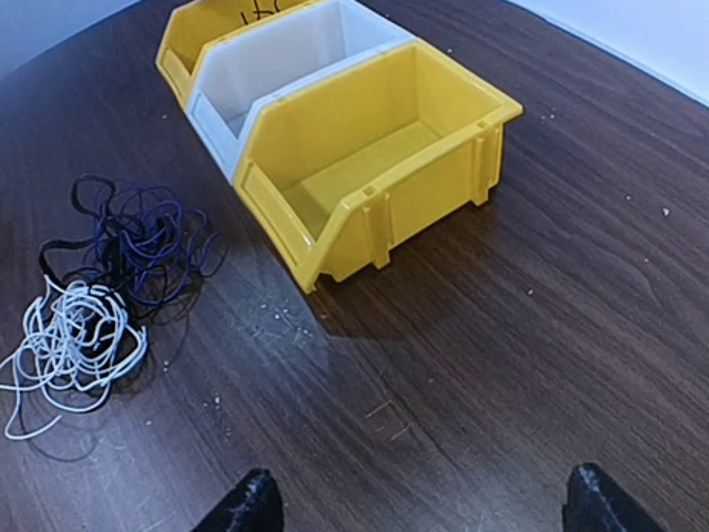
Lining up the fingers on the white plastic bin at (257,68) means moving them 14.9 cm to the left and 3.4 cm up.
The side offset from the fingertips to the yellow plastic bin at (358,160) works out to 4.9 cm to the left.
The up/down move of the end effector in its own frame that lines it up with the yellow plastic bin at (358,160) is 3.7 cm down.
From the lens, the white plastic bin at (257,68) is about 45.0 cm away.
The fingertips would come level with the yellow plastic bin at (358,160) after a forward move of 34.1 cm.
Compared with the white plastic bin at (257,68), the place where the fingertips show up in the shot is lower.
